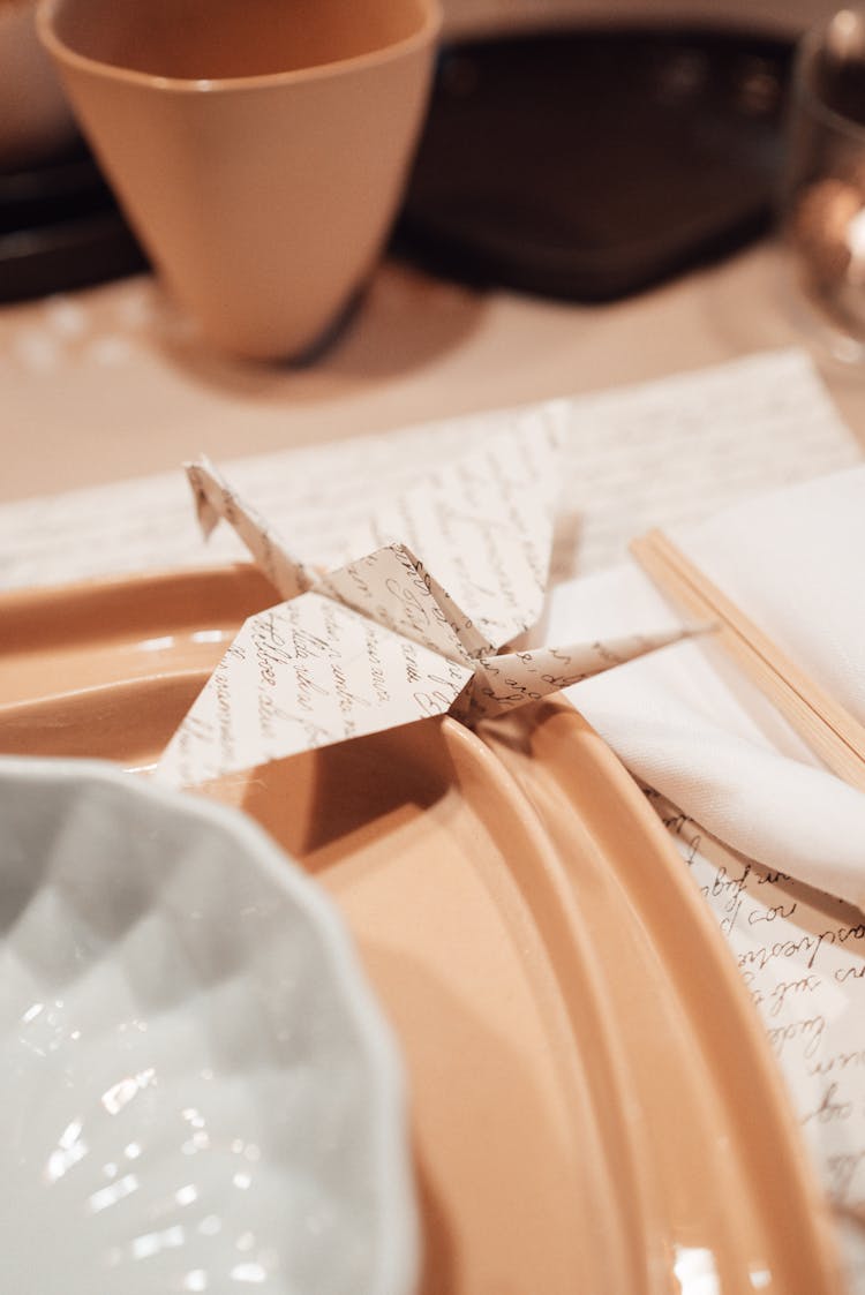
> Do you know how wide the folded paper located at (393, 615) is?
Close to 3.7 inches.
> Estimate the camera's range to the folded paper located at (393, 615).
About 11.6 inches.
